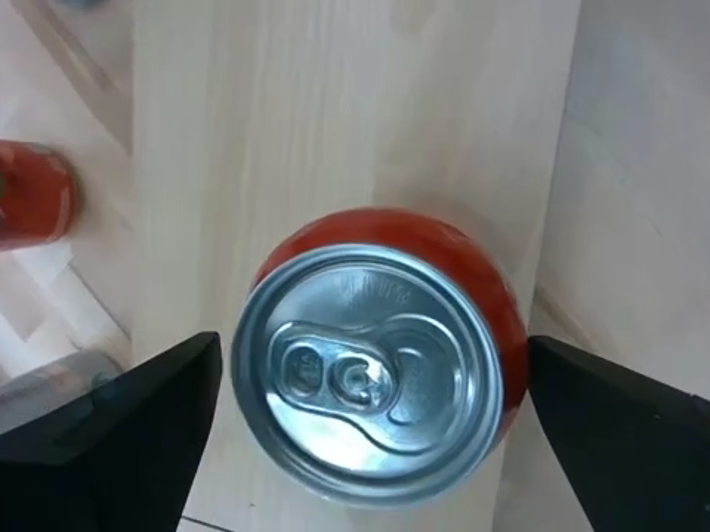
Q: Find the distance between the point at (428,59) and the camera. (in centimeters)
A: 19.6 cm
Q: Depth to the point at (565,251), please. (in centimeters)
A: 23.8 cm
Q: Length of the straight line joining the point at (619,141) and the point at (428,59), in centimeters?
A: 9.9 cm
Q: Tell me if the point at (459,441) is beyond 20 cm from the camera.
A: no
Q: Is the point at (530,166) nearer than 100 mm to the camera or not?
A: no
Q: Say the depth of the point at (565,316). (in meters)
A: 0.242 m
